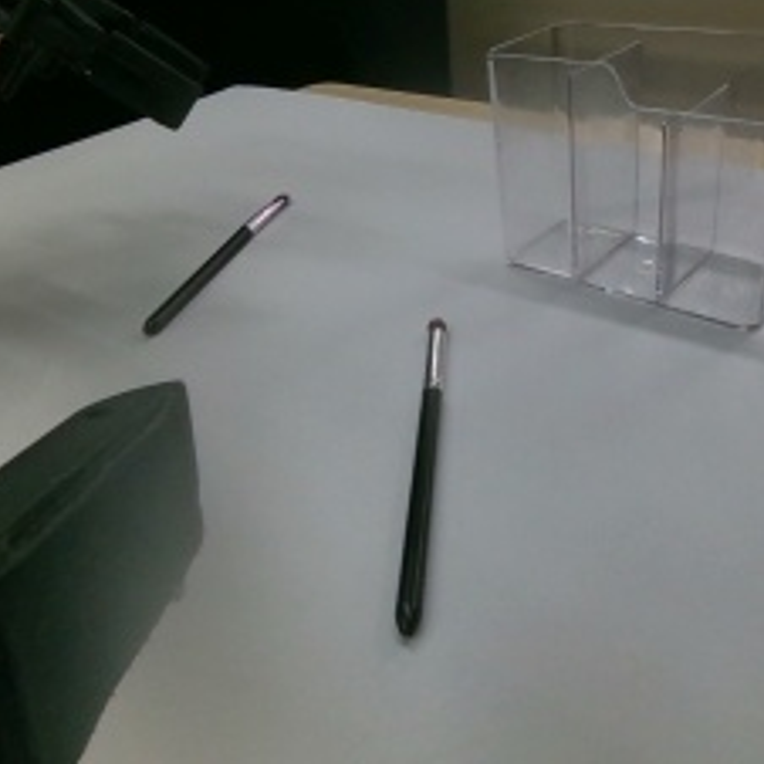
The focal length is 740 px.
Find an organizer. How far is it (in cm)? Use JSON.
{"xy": [657, 120], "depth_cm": 27.3}
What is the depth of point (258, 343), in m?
0.325
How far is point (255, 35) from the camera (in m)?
1.230
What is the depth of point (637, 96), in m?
0.329
